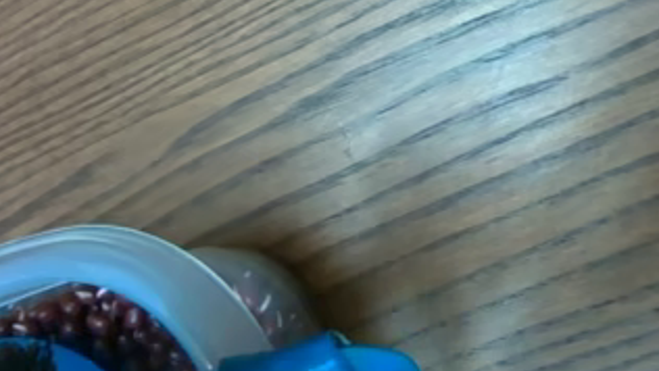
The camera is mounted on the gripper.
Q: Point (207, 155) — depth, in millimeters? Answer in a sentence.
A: Its depth is about 211 mm.
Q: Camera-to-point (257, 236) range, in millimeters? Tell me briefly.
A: Depth: 209 mm.
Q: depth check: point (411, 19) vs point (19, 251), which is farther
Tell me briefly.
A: Point (411, 19), by depth.
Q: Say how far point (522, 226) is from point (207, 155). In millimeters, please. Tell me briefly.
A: Just about 97 mm.
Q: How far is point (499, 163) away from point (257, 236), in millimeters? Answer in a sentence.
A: It's about 76 mm.
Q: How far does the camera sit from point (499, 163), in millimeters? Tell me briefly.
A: 180 mm.
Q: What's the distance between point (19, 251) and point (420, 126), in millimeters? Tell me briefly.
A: Just about 102 mm.
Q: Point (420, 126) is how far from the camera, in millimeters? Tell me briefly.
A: 186 mm or so.
